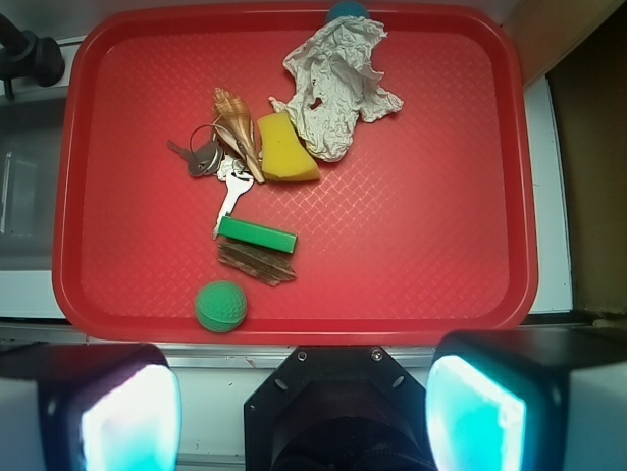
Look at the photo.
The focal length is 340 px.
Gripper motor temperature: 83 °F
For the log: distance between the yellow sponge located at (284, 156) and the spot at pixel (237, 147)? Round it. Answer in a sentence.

I get 5 centimetres.

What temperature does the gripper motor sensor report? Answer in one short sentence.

The gripper motor temperature is 83 °F.

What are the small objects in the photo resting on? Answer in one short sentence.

They are resting on a red tray with a textured surface.

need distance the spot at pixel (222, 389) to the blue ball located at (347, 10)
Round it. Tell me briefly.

Roughly 37 centimetres in a straight line.

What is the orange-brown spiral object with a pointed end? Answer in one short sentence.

It is a seashell.

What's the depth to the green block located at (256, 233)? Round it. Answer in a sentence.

It's roughly 29 centimetres from the lens.

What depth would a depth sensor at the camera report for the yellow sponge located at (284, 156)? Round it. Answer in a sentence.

It's roughly 31 centimetres from the lens.

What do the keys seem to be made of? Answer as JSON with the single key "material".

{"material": "metal"}

